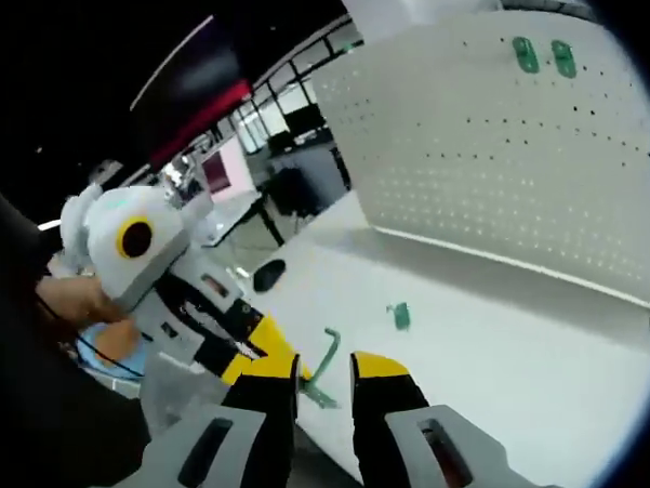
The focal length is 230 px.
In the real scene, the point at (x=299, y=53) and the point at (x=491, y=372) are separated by 194 in, point to point.
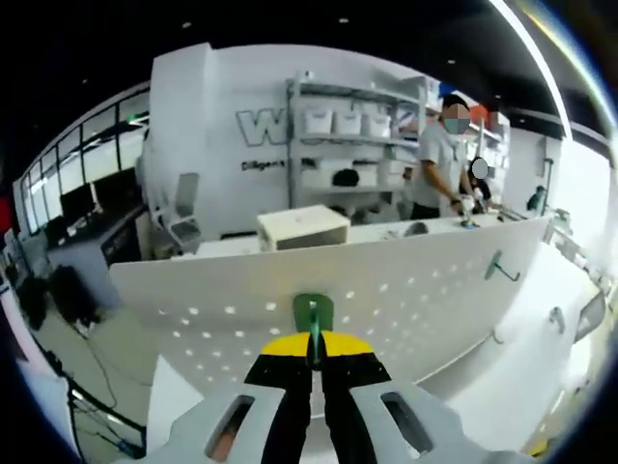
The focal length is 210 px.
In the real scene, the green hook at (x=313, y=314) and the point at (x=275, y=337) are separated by 2 in, point to point.
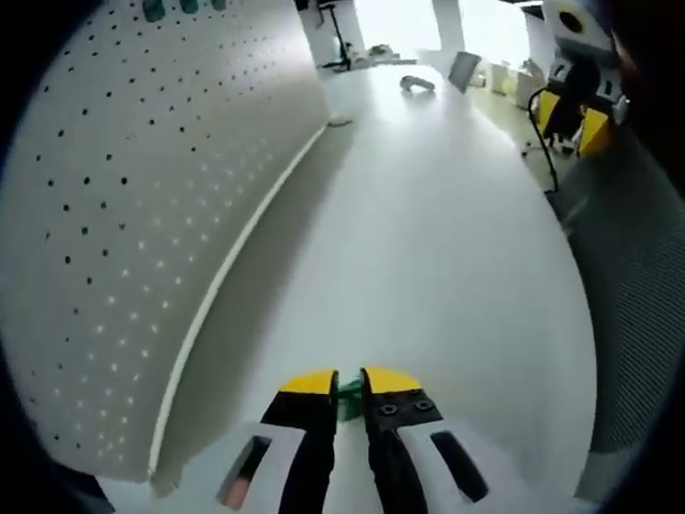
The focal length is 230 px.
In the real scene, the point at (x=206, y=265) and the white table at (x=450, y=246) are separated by 10 in, point to point.
